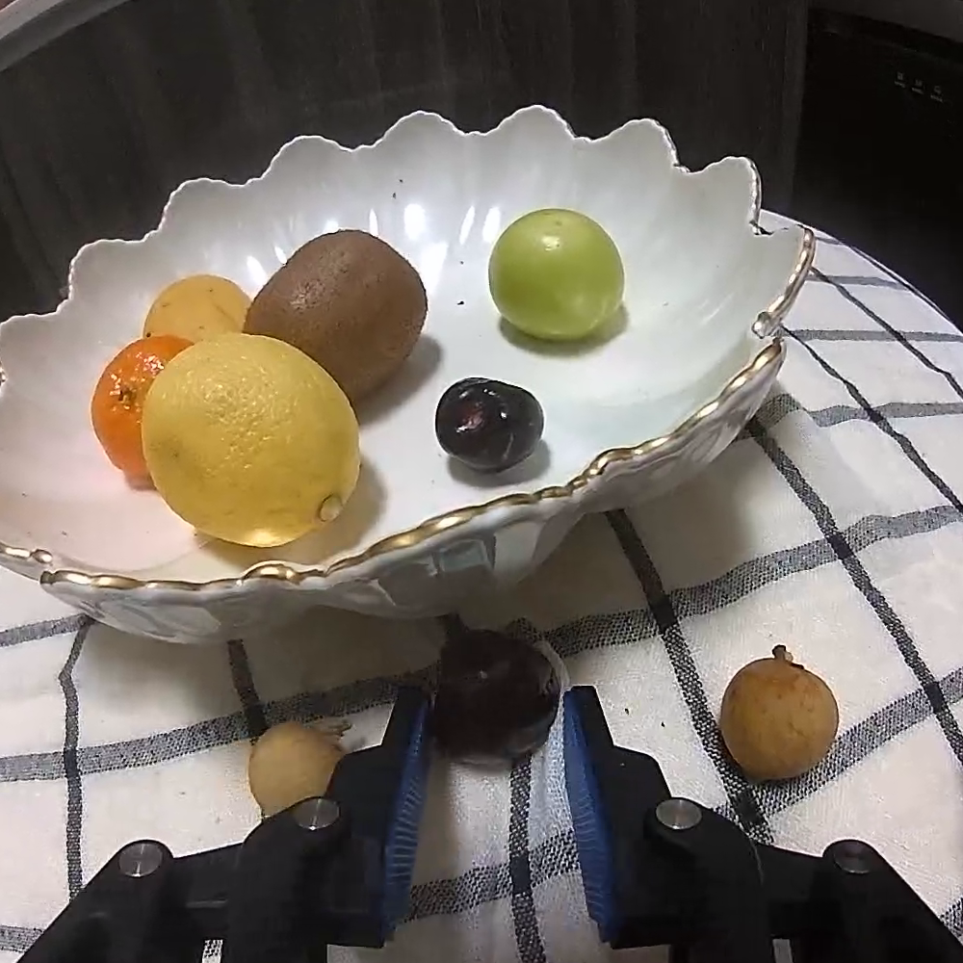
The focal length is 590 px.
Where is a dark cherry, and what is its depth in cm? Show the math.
Position in the image: (491, 425)
Edges: (436, 408), (538, 442)
Size in the image = √((538 − 436)² + (442 − 408)²) = 108 px
Real size ≈ 2.9 cm
Distance = focal length × real size ÷ size in the image = 590 × 2.9 ÷ 108 = 15.8 cm
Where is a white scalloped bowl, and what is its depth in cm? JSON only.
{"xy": [600, 189], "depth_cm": 22.0}
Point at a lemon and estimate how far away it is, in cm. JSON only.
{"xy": [248, 439], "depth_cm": 12.4}
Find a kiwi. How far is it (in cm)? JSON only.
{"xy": [340, 309], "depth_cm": 16.2}
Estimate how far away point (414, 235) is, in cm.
26.4
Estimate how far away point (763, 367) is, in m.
0.09
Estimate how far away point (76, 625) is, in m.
0.16
